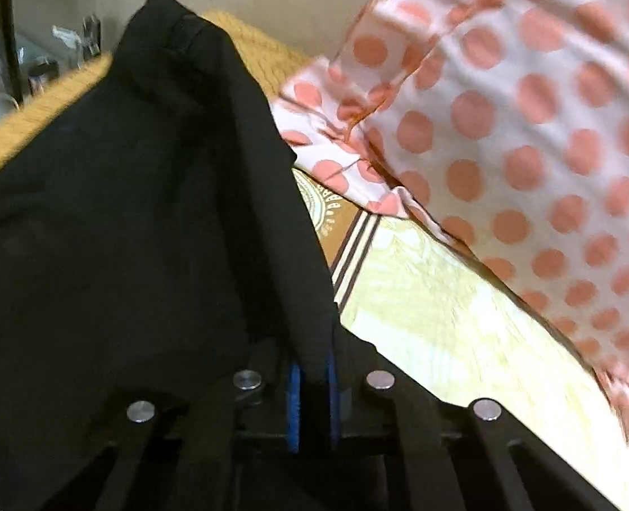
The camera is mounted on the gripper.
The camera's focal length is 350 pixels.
- Looking at this photo, is the spot at pixel (141, 169) farther from the camera than the spot at pixel (99, 375)? Yes or no?
= Yes
- What's the depth to the spot at pixel (385, 262)? (Unit: cm) Leave out the unit.
= 21.3
- how far away is the spot at pixel (506, 16) from the camera in this shot
(Unit: cm) Leave out the unit.
= 14.1
- How far away does the spot at pixel (305, 185) sit from the point where this was shot? (Unit: cm) Leave out the unit.
= 21.6
- Checking: how far is the spot at pixel (141, 169) from the spot at pixel (99, 375)? (Unit: cm) Leave out the unit.
= 9.5
